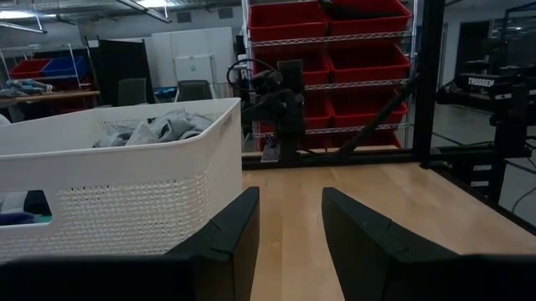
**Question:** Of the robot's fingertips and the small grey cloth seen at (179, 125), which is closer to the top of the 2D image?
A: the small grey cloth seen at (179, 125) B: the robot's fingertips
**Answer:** A

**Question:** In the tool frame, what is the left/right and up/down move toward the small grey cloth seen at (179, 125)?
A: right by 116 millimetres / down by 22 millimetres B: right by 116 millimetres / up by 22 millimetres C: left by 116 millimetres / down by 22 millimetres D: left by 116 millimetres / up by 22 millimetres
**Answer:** C

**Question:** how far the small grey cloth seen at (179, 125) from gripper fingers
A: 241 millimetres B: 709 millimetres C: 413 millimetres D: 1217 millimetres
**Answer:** A

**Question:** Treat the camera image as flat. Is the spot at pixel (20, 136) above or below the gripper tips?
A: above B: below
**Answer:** A

